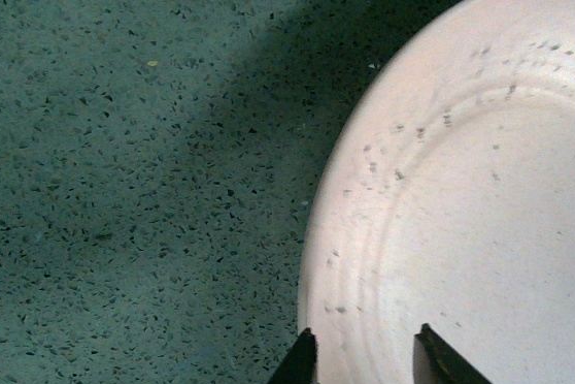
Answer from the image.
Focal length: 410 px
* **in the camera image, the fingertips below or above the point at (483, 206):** below
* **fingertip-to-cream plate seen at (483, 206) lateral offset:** 60 mm to the right
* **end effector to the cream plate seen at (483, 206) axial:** 84 mm
